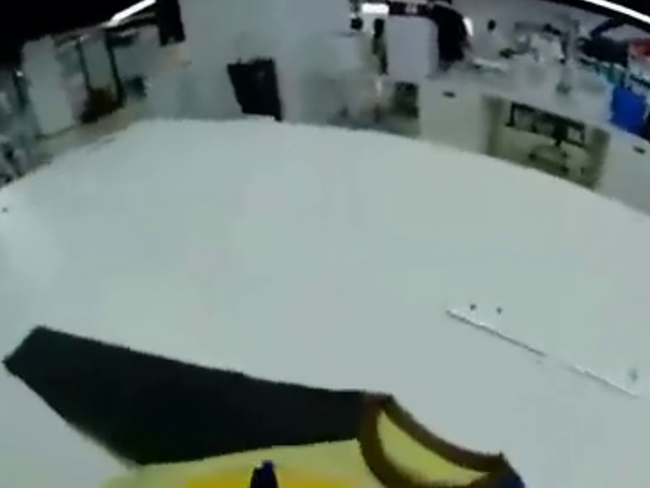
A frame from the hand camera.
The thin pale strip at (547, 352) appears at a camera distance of 35 cm.
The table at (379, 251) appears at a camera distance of 53 cm.
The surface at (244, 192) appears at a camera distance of 73 cm.
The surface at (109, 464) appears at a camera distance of 25 cm.
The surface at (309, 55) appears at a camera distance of 268 cm.
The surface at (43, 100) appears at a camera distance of 482 cm.
